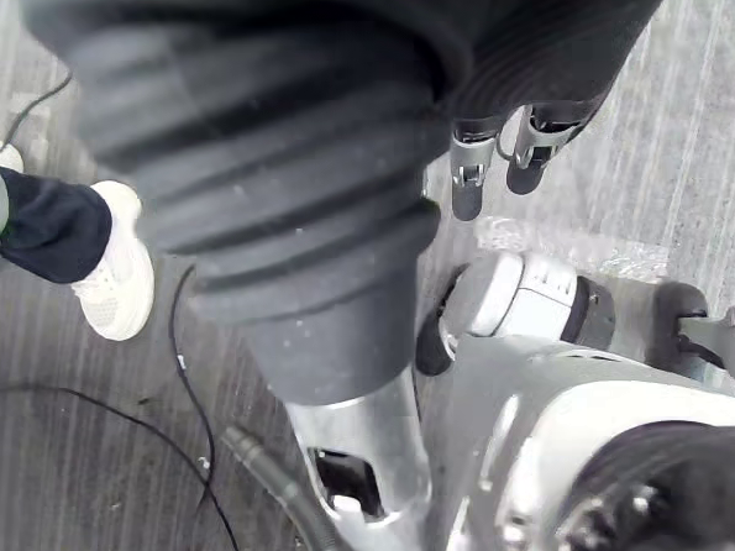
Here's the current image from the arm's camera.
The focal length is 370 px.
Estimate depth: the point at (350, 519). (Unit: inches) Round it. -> 3 in
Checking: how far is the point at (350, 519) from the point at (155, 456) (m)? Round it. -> 0.80 m
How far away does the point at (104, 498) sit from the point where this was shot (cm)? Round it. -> 72 cm
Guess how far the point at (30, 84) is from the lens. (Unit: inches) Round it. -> 29 in
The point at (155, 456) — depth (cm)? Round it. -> 71 cm
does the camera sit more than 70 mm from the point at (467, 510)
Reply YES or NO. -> YES
